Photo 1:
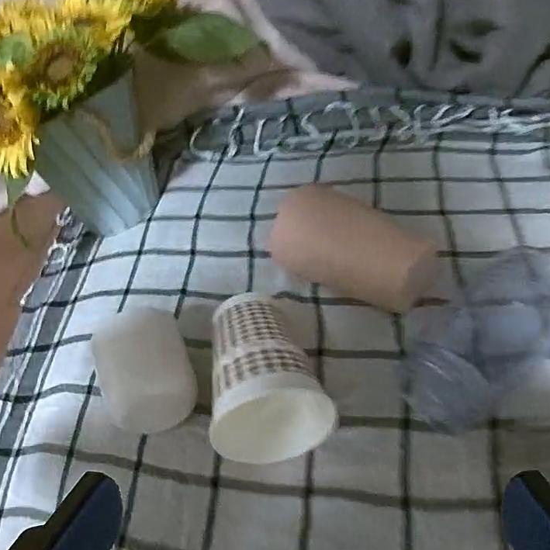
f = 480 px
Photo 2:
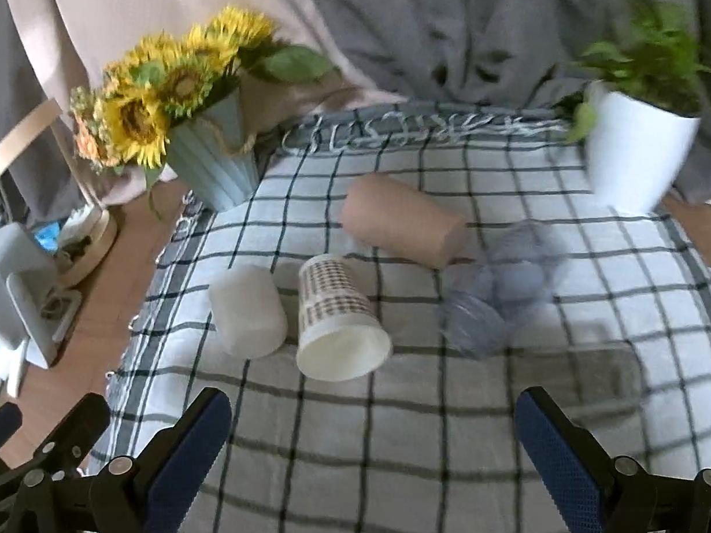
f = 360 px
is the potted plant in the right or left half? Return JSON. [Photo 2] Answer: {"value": "left"}
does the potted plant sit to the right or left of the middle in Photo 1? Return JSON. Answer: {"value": "left"}
